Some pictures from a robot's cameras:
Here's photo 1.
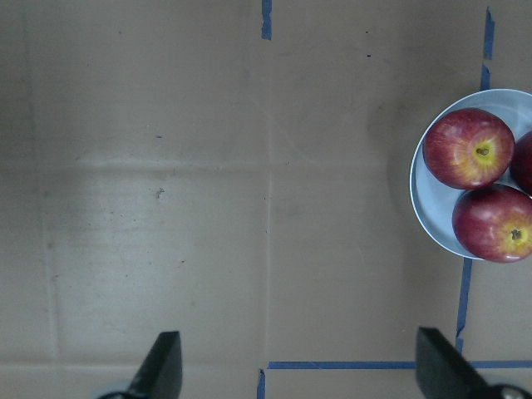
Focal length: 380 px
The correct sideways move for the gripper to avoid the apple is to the left.
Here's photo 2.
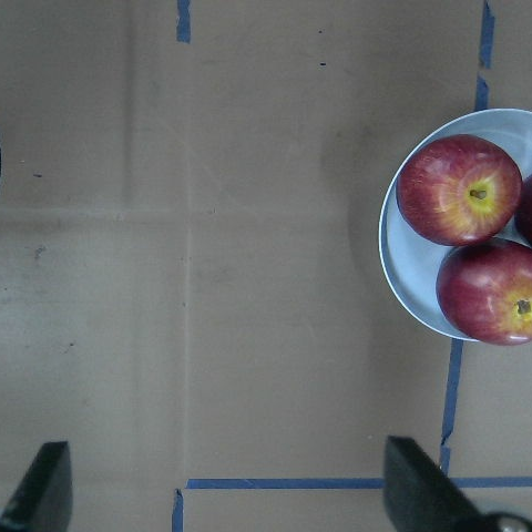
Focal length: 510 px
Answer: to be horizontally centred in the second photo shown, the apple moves left.
